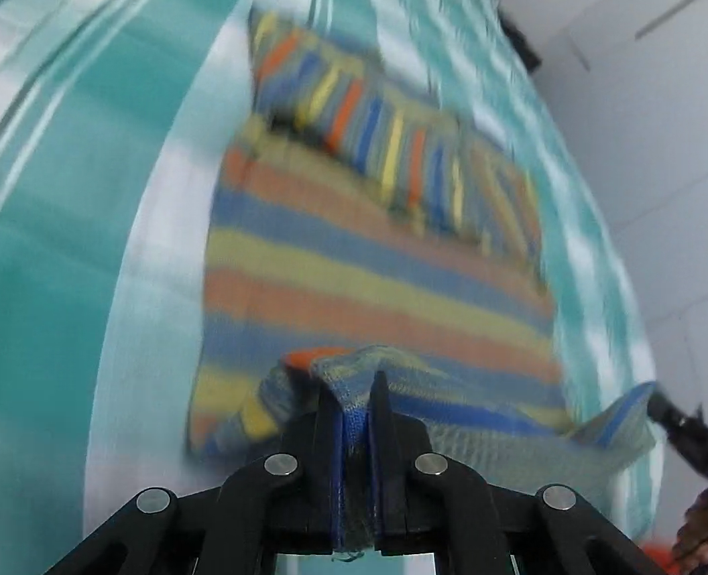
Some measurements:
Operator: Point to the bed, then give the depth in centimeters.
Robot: x=20, y=235, 14.5 centimeters
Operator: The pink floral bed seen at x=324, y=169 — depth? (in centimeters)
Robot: pink floral bed not found
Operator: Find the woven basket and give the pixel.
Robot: no woven basket in this image
